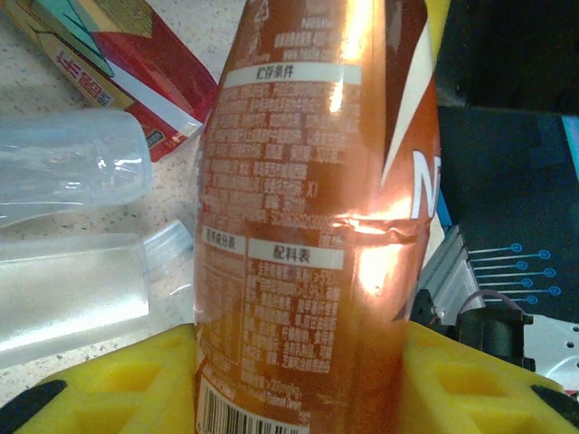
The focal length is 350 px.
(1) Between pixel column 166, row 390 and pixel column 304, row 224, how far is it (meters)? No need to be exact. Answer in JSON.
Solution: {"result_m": 0.04}
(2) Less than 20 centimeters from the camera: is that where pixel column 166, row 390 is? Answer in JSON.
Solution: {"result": true}
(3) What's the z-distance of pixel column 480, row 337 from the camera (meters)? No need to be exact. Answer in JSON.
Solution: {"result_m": 0.37}
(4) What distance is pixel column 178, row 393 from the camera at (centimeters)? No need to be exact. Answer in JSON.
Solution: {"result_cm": 7}
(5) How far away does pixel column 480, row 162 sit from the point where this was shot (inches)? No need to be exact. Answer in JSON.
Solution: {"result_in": 24}
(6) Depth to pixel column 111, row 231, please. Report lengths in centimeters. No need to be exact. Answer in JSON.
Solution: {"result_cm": 24}
